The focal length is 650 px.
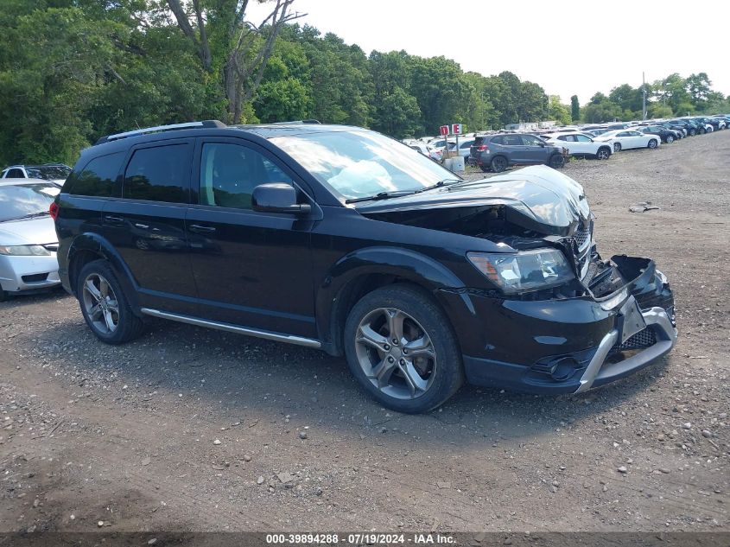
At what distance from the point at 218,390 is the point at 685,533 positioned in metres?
3.25

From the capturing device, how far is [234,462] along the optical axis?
386 centimetres

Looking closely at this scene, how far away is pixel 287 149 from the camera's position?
4.76 meters

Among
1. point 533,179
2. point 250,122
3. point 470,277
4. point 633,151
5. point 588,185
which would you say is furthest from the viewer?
point 633,151

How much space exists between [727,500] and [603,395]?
3.94 ft

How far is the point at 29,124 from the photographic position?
23828mm

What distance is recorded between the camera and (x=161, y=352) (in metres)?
5.89

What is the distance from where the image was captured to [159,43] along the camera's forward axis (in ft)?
84.7

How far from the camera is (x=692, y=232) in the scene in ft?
32.1

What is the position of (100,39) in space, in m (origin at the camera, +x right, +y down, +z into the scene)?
(-8.87, -7.85, 21.95)

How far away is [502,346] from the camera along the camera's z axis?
3832 mm

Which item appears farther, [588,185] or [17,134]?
[17,134]

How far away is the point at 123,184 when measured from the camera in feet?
19.1

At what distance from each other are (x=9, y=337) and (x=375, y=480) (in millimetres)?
5056

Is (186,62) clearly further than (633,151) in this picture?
No

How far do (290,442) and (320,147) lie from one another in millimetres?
2218

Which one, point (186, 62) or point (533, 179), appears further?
point (186, 62)

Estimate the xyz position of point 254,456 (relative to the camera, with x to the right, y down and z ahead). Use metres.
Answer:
(-0.66, 1.09, 3.91)

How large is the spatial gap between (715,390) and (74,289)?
5584 mm

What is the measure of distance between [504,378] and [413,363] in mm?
600

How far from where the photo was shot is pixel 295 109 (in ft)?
185

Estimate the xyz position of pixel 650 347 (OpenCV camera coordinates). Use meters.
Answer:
(1.94, 0.51, 4.46)

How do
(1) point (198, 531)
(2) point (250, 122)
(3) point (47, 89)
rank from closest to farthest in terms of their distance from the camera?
(1) point (198, 531), (3) point (47, 89), (2) point (250, 122)
